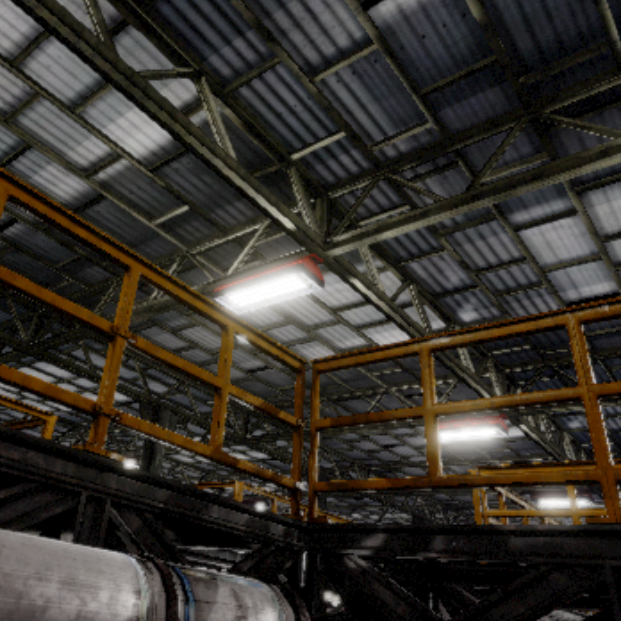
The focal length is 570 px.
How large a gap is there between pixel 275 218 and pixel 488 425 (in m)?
8.36

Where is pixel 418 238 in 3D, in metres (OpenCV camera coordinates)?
(1.68, -1.21, 9.78)

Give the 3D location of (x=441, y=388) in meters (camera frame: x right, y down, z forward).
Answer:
(3.23, 1.96, 15.75)

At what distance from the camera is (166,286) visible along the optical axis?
386 centimetres

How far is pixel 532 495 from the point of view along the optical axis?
19935mm

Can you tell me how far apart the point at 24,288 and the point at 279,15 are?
459cm

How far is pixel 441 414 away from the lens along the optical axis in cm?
434

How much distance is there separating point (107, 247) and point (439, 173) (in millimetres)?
5863

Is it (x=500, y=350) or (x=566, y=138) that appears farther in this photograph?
(x=500, y=350)

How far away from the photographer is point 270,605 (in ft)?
10.4

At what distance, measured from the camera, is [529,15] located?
6214mm

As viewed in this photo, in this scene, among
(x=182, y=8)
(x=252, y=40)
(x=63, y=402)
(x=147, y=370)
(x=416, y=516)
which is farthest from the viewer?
(x=416, y=516)

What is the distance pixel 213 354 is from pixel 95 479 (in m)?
11.3

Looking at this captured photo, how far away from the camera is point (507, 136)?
723cm

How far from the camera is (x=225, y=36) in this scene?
6274mm

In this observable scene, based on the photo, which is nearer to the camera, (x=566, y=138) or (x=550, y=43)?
(x=550, y=43)

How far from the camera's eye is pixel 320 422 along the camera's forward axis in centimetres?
483

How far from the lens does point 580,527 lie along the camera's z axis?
3.62 m

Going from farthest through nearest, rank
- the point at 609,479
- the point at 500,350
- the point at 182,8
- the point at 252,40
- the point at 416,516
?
the point at 416,516 → the point at 500,350 → the point at 252,40 → the point at 182,8 → the point at 609,479

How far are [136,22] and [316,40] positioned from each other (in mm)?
2014

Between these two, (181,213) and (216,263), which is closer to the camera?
(181,213)

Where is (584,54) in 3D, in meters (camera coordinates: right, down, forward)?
(2.85, -2.76, 6.59)

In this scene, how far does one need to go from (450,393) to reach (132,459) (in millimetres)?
11249
